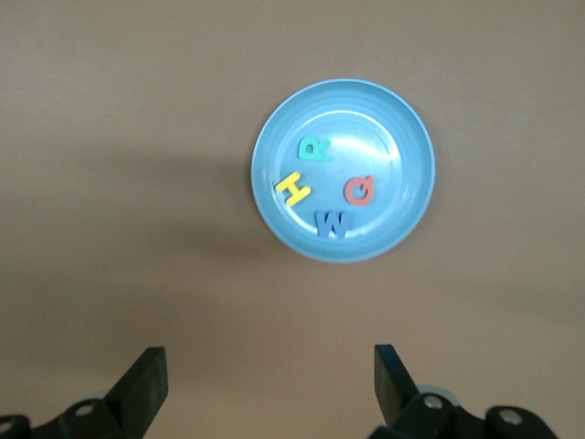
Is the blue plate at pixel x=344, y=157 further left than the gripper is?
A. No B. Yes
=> A
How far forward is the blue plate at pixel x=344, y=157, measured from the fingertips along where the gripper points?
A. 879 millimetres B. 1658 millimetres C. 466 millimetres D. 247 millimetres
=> D
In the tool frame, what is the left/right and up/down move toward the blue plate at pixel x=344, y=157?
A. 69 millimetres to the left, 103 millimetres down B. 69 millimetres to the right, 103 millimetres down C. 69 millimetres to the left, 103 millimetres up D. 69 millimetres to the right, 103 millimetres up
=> D
